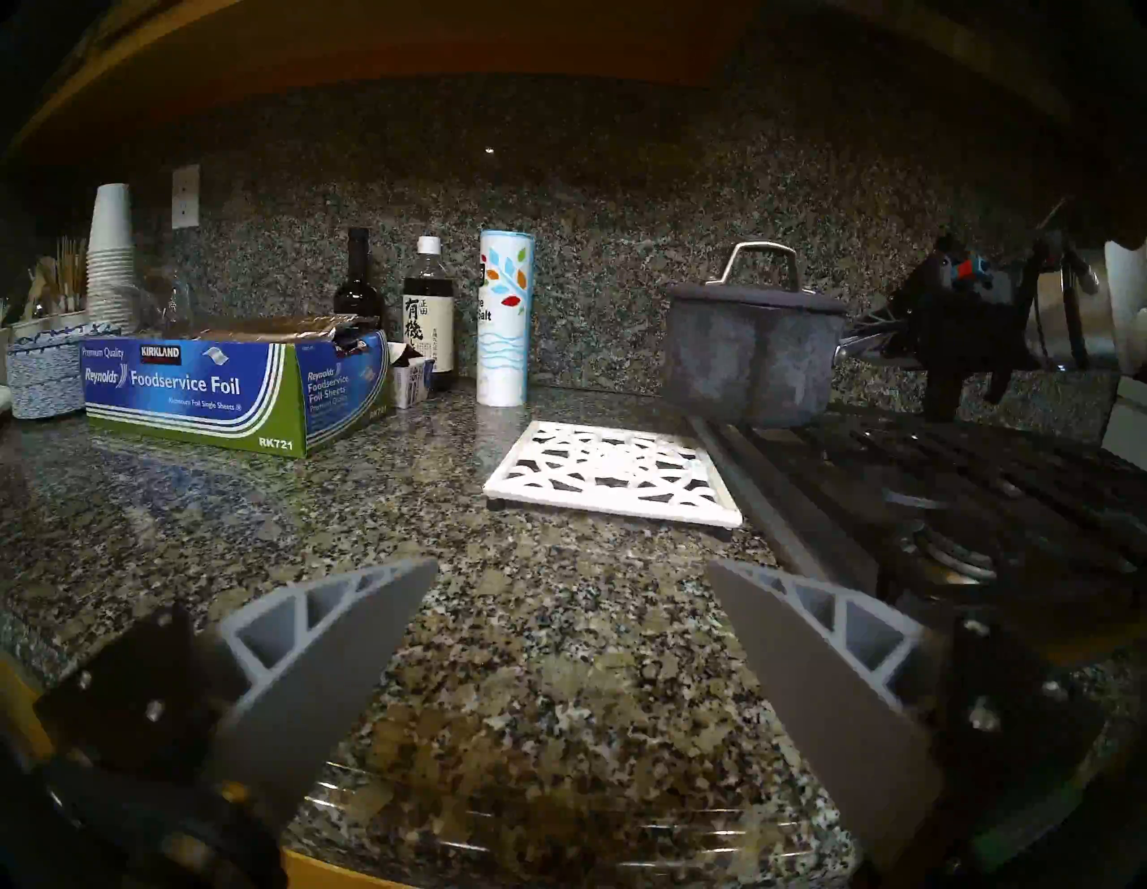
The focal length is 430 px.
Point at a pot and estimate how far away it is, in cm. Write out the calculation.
Position in the image: (750, 353)
Endpoints: (668, 322), (838, 343)
Size in pixels = sqrt((838 - 668)^2 + (343 - 322)^2) = 171 px
Physical size ≈ 13.3 cm
Depth = focal length * physical size / size in pixels = 430 * 13.3 / 171 = 33.4 cm
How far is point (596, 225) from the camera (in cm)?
61.3
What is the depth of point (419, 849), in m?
0.10
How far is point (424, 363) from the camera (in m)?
0.53
